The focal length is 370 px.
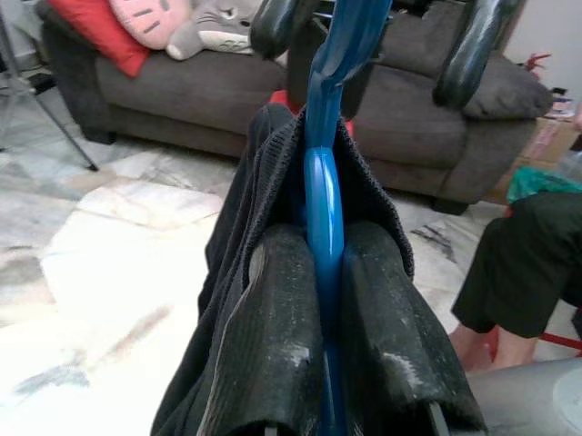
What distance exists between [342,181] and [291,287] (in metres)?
0.043

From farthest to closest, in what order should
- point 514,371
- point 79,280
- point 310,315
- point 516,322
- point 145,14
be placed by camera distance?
point 145,14
point 79,280
point 516,322
point 514,371
point 310,315

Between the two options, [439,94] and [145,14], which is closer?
[439,94]

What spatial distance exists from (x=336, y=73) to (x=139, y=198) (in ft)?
4.290

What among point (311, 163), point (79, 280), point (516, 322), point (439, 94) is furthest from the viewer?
point (79, 280)

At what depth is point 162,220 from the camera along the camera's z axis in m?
1.202

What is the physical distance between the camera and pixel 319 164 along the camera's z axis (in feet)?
0.291

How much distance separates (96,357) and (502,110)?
1335 millimetres

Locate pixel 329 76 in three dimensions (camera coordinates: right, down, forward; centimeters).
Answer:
(0.8, -3.1, 7.7)

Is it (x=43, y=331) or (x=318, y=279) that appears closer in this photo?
(x=318, y=279)

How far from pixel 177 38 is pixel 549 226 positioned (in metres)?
1.242

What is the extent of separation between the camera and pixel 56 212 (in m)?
1.141

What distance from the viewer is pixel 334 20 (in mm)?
71

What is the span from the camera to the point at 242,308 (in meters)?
0.063

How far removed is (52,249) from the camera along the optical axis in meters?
1.029

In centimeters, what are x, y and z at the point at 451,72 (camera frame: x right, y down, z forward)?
(5.0, -4.8, 11.6)

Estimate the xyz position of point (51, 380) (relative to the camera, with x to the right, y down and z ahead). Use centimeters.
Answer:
(-51.6, 33.9, 77.5)

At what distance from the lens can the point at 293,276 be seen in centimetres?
6.8

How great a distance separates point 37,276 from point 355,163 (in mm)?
1112

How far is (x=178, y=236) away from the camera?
115.8 centimetres

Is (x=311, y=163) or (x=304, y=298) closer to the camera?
(x=304, y=298)

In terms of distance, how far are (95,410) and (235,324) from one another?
0.875m

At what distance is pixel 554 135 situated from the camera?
135.7 cm
